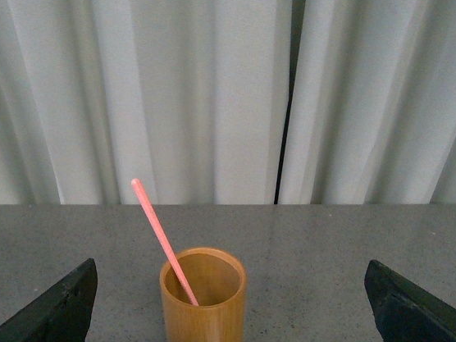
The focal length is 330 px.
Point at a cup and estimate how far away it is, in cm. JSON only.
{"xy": [203, 332], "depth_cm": 29.0}
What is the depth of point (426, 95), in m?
0.58
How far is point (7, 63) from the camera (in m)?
0.57
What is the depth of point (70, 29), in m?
0.52
